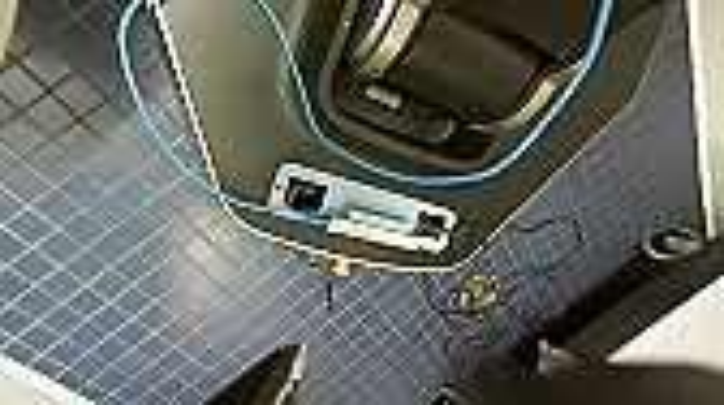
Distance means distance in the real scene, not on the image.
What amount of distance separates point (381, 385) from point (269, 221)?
0.83 metres

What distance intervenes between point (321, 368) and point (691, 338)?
39.50 inches

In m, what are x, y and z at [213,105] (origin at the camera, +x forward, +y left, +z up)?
(0.344, 0.127, 0.096)

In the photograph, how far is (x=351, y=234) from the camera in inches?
15.47

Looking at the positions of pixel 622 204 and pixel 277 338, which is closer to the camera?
pixel 277 338

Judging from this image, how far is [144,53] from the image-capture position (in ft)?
1.94

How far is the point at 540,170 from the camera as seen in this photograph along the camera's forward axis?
0.51m

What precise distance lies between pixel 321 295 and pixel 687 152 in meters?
1.13

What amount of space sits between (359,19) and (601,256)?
1.16 meters

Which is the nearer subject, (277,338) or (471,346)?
(277,338)

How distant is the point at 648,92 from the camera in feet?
3.22

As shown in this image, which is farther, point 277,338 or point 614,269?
point 614,269

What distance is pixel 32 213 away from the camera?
0.62 metres

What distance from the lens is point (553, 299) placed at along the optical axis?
117.2 centimetres

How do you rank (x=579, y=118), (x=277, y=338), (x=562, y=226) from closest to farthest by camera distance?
(x=579, y=118)
(x=277, y=338)
(x=562, y=226)

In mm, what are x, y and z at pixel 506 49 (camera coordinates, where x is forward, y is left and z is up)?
(324, -126, 138)

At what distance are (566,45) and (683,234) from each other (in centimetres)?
118.3

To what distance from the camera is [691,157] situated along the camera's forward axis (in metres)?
1.13

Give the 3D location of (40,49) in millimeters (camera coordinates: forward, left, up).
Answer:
(548, 449, 234)

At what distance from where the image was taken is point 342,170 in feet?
1.32

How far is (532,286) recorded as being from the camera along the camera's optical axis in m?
1.12

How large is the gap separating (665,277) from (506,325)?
1.457 ft

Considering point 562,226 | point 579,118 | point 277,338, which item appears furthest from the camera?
point 562,226
